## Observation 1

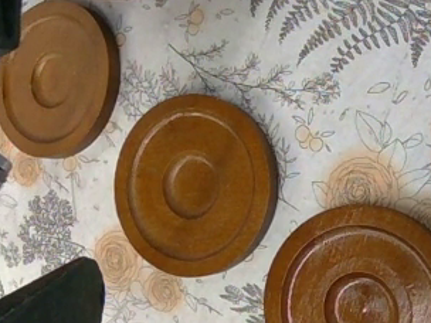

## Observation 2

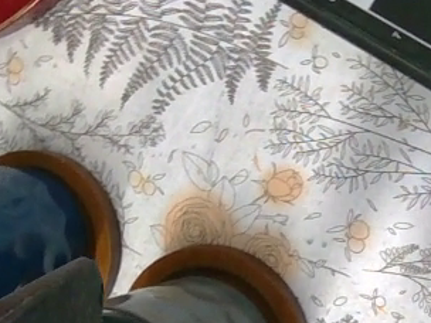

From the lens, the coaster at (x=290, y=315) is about three hundred four millimetres away.
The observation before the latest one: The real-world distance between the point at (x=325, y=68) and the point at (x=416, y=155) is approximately seventy-one millimetres.
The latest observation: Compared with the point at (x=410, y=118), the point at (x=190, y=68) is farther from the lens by forty-eight millimetres.
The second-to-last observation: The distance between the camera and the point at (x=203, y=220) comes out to three hundred sixty-five millimetres.
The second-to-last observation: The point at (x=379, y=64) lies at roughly three hundred twenty-five millimetres from the camera.
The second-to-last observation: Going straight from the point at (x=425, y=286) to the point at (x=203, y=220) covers one hundred thirty-five millimetres.
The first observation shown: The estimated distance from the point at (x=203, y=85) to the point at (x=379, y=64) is one hundred eleven millimetres.
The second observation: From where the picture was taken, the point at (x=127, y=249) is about three hundred fifty-four millimetres away.
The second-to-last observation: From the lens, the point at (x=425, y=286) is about two hundred ninety-two millimetres away.
